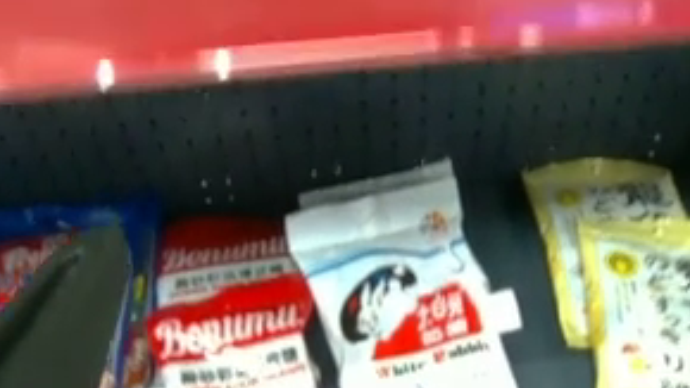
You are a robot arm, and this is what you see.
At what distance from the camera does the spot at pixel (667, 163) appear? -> 713 mm
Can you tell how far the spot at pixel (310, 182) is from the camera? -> 695 mm
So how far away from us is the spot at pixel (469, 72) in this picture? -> 637 mm
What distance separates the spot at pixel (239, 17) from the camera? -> 227 mm
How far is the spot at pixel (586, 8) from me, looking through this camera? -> 231 mm
